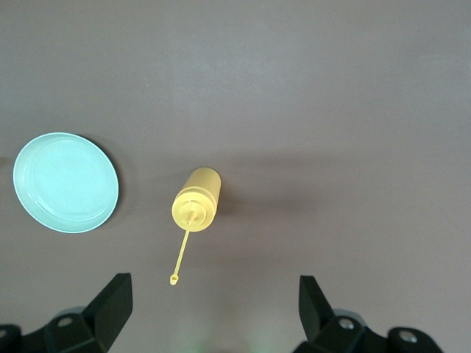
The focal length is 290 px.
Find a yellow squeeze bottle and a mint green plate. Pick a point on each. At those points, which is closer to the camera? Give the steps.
Yellow squeeze bottle: pixel (195, 204), depth ≈ 39.6 cm
Mint green plate: pixel (64, 176), depth ≈ 55.4 cm
Comparison: 39.6 < 55.4
Closer to the camera: yellow squeeze bottle
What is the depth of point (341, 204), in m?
0.575
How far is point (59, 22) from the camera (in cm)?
49.5
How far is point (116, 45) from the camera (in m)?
0.504
